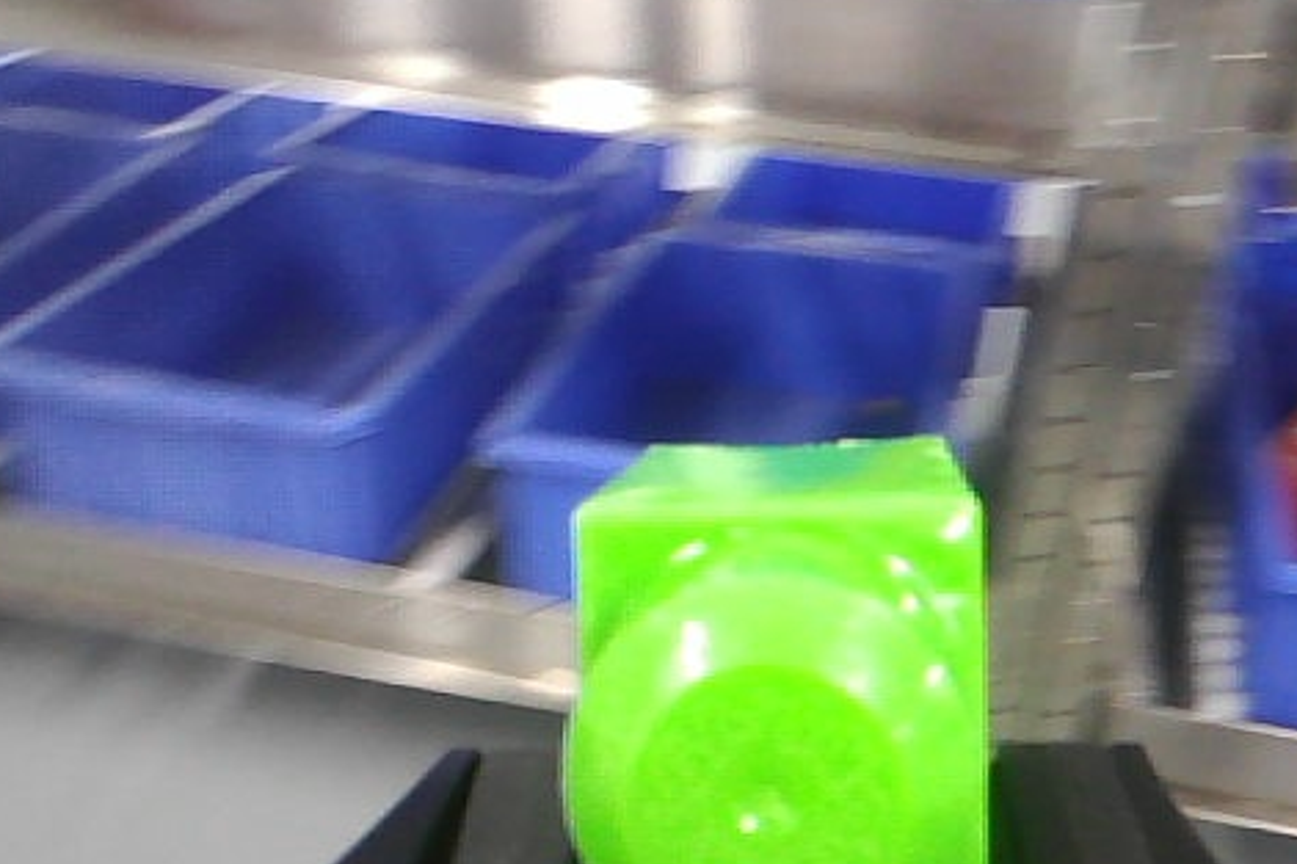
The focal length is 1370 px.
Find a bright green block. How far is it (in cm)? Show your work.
Pixel: (776, 771)
Endpoints: (569, 806), (983, 806)
Span in the image = 983 - 569 = 414 px
Actual span ≈ 3.1 cm
Distance from the camera = focal length * actual span / span in the image = 1370 * 3.1 / 414 = 10.3 cm
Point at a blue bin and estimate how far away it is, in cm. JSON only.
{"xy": [738, 343], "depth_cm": 154.6}
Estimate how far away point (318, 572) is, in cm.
124.2
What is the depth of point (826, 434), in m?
1.47
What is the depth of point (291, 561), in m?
1.25
